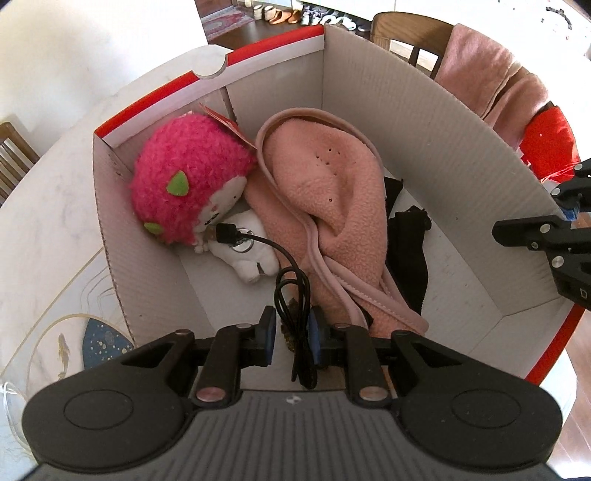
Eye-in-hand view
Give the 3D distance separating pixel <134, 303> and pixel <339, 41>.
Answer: 9.3 inches
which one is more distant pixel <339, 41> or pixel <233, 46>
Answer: pixel <233, 46>
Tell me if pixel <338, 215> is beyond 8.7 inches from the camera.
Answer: no
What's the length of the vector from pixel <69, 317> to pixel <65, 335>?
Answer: 0.8 inches
